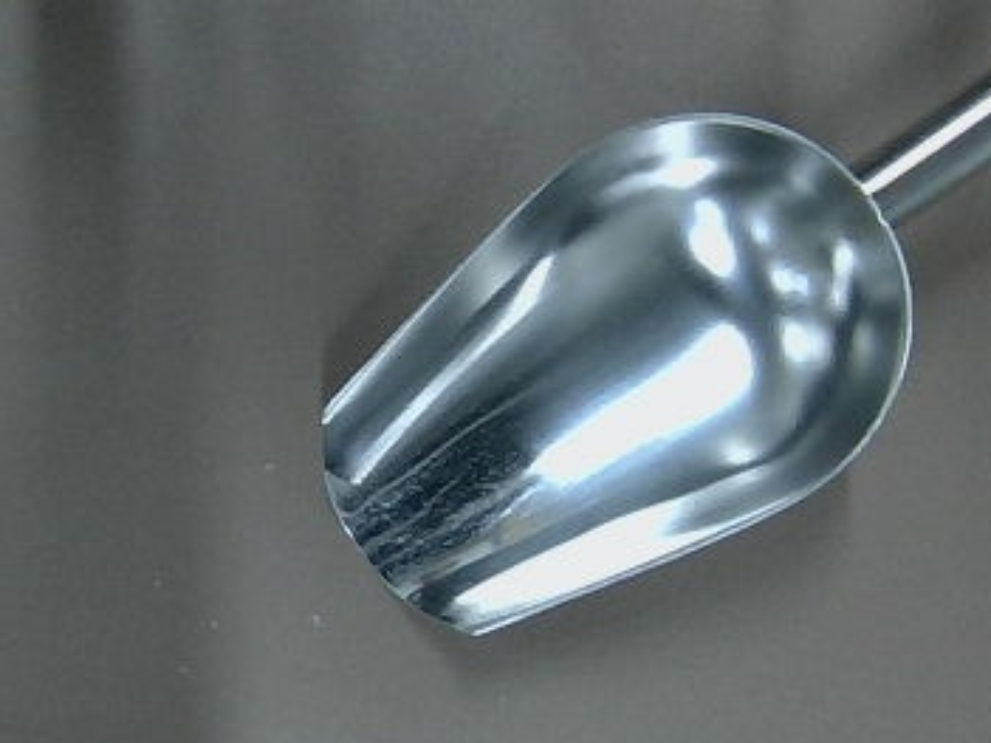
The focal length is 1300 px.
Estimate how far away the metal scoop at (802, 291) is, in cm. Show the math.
Real span ≈ 8.4 cm
Endpoints: (729, 114), (865, 445)
Apparent span = √((865 - 729)² + (445 - 114)²) = 358 px
Distance from the camera = focal length × real span / apparent span = 1300 × 8.4 / 358 = 30.5 cm
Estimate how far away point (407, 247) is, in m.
0.345
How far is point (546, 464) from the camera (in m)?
0.321
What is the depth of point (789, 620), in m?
0.339
